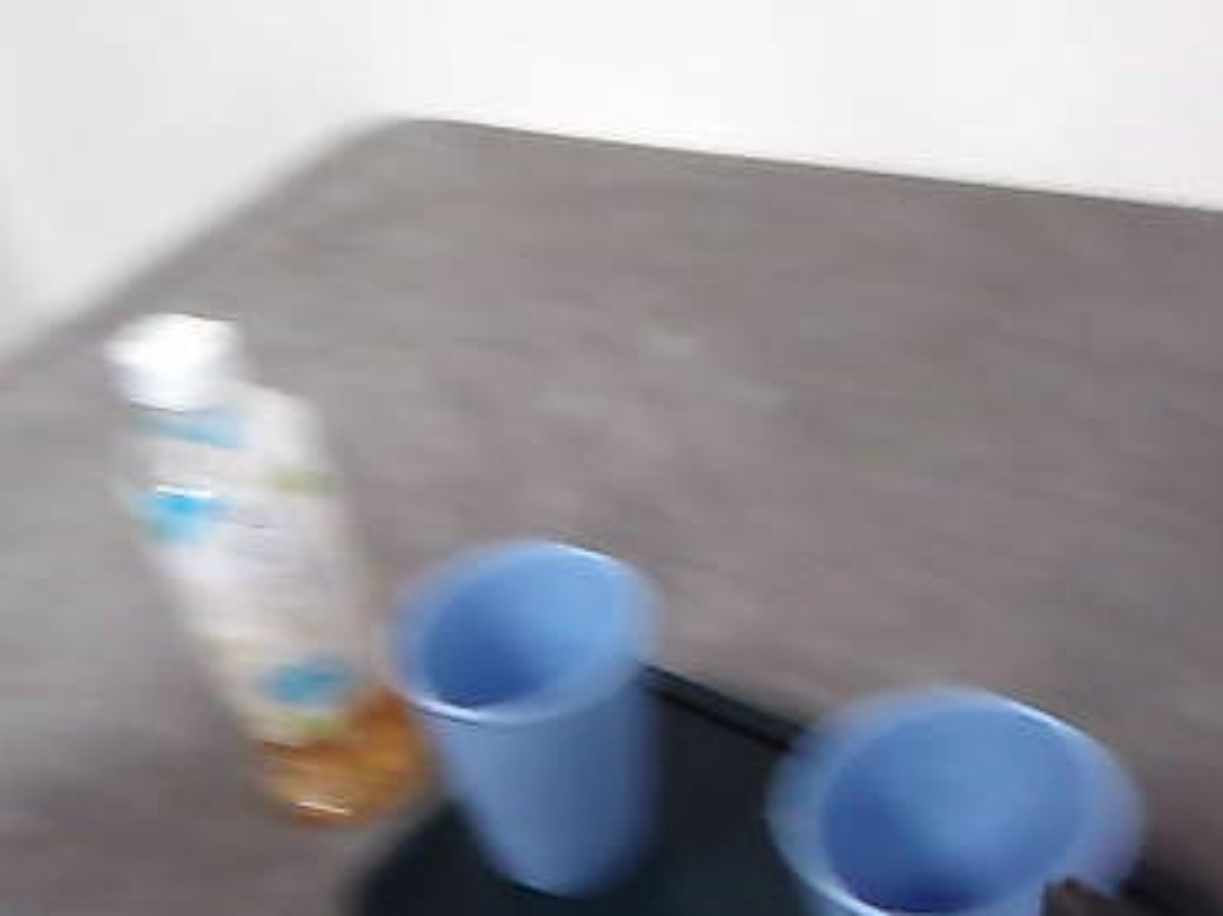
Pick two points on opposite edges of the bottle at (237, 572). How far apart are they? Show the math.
Physical size: about 6.6 cm
Endpoints: (172, 594), (350, 536)
Apparent size = sqrt((350 - 172)^2 + (594 - 536)^2) = 187 px
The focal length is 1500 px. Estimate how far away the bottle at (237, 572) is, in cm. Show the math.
Distance from the camera = focal length * physical size / apparent size = 1500 * 6.6 / 187 = 52.9 cm
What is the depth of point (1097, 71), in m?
0.762
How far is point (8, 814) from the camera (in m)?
0.636
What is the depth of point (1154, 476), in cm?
62.8
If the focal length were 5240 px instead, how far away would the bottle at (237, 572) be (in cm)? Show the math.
Distance from the camera = focal length * physical size / apparent size = 5240 * 6.6 / 187 = 184.9 cm
